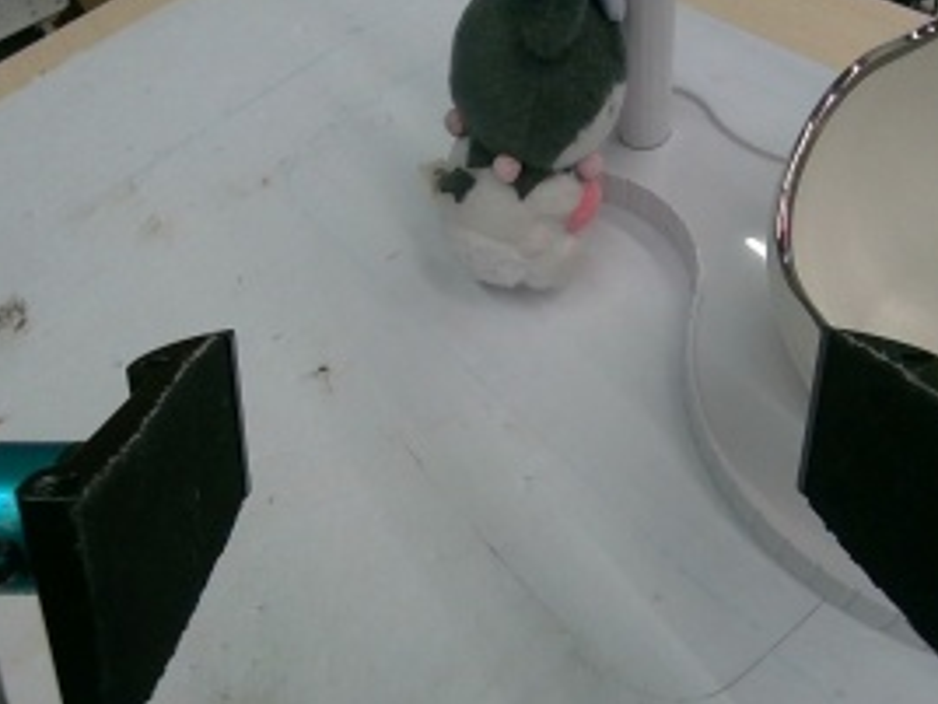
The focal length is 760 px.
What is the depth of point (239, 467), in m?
0.10
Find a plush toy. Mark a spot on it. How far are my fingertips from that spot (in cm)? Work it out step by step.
Where the fingertips would meet: pixel (503, 390), depth: about 11.2 cm
Plush toy: pixel (540, 40), depth: about 20.7 cm
Ahead = object depth - fingertip depth = 20.7 - 11.2 = 9.5 cm
Right of the fingertips: about 1.8 cm
Down from the fingertips: about -9.0 cm
Total distance = sqrt(ahead^2 + right^2 + down^2) = sqrt(9.5^2 + 1.8^2 + (-9.0)^2) = 13.2 cm
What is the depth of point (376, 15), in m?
0.41
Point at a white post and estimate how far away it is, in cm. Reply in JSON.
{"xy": [652, 22], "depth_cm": 26.0}
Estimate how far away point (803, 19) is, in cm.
34.8
